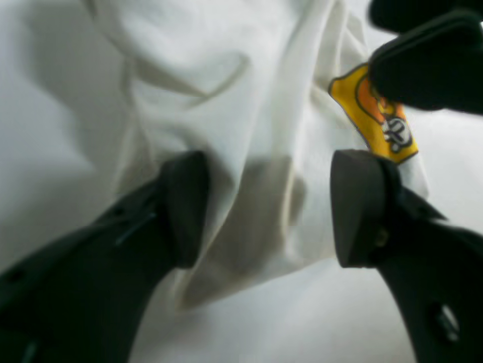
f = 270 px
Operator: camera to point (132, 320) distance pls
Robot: 78 mm
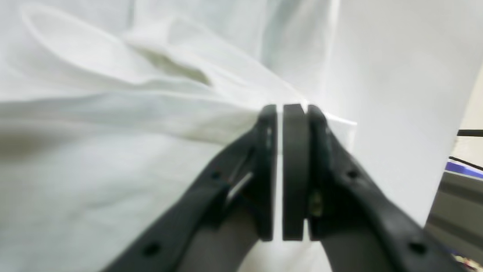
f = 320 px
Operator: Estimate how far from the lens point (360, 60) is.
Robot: 162 mm
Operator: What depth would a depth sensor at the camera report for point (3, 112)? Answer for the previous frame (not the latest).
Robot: 171 mm
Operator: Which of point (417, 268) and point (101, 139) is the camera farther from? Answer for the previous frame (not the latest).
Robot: point (101, 139)
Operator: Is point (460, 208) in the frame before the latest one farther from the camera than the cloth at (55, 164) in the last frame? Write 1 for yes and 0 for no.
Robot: 1
